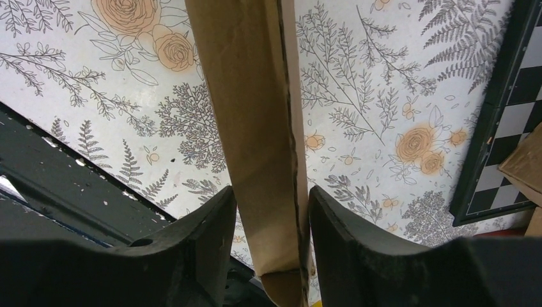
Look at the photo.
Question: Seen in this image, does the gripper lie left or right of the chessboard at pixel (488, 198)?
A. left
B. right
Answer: A

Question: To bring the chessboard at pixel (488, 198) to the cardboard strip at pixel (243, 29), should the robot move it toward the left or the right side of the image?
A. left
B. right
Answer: A

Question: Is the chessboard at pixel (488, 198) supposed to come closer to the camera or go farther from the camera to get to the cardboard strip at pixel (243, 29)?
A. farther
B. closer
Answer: B

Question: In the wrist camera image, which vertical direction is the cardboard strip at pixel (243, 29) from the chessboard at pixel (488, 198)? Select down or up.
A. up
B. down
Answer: A

